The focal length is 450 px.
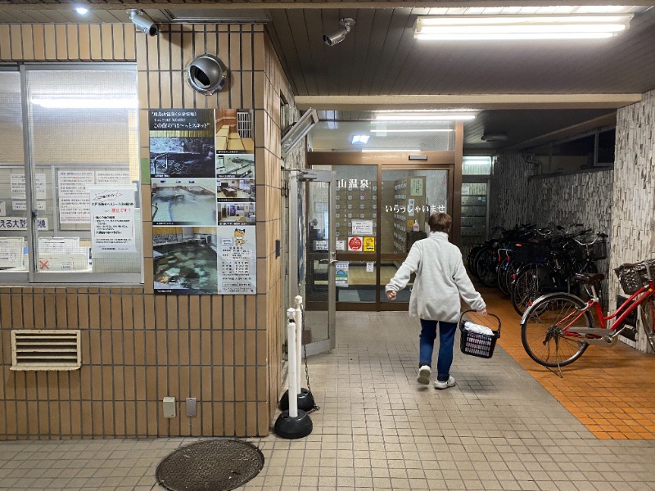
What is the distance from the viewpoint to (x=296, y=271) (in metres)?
4.88

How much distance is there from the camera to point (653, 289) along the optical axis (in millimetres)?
4688

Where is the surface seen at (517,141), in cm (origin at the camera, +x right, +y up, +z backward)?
(444, 242, -1050)

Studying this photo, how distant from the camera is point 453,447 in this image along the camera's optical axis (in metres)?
3.29

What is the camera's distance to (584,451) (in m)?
3.25

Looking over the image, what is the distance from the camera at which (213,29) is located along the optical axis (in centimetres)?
315

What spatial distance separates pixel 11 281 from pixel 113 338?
3.03 ft

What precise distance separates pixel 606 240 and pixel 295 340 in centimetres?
684

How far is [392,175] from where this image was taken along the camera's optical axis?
736 cm

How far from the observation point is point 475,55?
12.8 feet

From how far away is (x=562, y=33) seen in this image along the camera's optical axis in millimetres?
3395

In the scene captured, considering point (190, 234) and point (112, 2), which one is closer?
point (112, 2)

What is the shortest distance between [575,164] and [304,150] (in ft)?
20.3

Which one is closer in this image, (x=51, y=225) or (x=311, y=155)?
(x=51, y=225)

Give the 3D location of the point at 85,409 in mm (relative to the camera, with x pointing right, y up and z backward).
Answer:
(-1812, -1229, -3371)

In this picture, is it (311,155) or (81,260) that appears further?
(311,155)

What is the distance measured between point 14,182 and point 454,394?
13.6 feet

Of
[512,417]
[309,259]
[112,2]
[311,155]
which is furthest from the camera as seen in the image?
[311,155]

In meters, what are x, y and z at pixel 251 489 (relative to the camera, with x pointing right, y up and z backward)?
(-0.47, -1.52, -2.79)

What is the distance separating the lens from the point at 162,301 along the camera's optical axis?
3.29 m

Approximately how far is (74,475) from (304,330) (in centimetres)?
247

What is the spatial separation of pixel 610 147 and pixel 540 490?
751 cm

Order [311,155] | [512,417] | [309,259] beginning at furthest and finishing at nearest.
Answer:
[311,155], [309,259], [512,417]
